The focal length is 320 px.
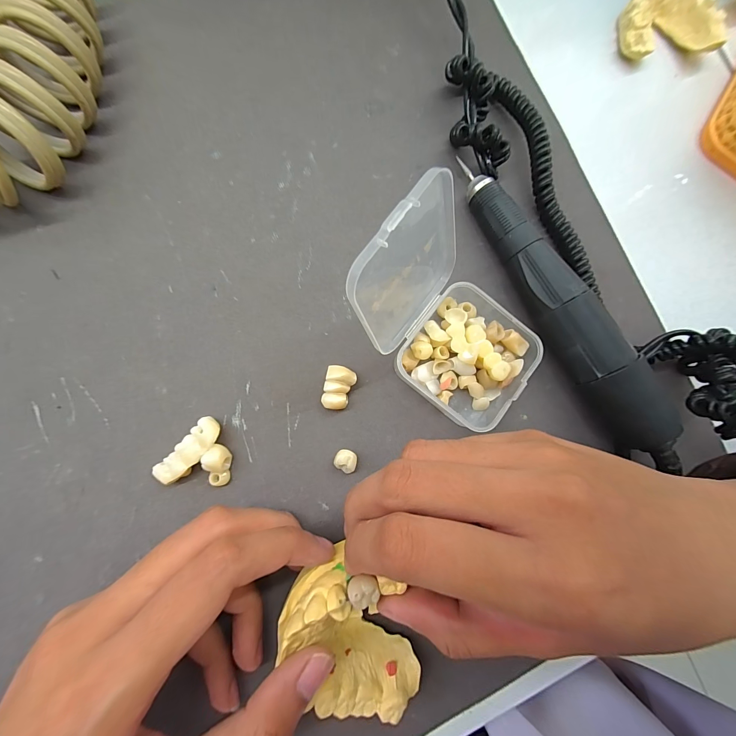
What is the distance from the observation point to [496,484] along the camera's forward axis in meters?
0.096

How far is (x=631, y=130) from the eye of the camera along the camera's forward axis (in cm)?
20.5

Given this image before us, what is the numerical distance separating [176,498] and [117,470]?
0.029 m

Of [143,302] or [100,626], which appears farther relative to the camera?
[143,302]

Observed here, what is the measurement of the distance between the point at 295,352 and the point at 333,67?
15.8 centimetres

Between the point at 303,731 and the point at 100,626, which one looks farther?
the point at 303,731

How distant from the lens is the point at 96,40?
0.146 m

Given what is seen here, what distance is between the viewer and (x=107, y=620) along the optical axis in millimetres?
94

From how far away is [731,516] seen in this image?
0.365 feet

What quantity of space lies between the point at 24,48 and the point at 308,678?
257mm

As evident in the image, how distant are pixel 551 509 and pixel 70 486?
18.6 cm

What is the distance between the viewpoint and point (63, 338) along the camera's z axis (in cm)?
14.4

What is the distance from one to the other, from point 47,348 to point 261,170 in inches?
5.14

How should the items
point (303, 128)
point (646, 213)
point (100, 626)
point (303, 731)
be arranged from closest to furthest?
point (100, 626)
point (303, 731)
point (303, 128)
point (646, 213)

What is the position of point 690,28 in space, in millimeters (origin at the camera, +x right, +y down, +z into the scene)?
(198, -208, 194)

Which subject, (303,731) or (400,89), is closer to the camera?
(303,731)

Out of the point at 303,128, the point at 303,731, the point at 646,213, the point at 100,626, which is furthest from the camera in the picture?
the point at 646,213

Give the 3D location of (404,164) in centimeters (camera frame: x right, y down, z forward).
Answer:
(2.0, -11.0, 17.2)

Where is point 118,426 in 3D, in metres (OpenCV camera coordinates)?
(-0.112, 0.026, 0.142)

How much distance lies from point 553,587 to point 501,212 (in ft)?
0.500

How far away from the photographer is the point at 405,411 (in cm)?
15.7

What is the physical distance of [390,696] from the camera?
12.5 centimetres

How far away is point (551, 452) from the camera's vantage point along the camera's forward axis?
0.349 feet
